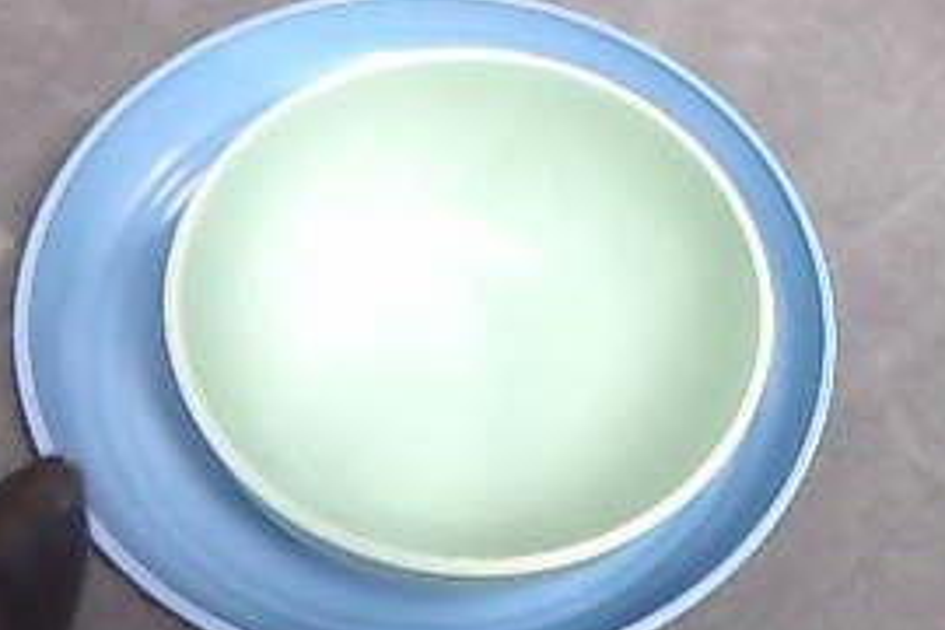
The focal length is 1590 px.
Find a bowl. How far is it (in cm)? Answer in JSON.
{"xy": [470, 285], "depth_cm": 41.8}
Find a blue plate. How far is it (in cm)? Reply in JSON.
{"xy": [183, 530], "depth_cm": 37.0}
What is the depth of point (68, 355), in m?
0.380
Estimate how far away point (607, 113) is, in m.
0.418
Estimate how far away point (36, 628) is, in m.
0.114
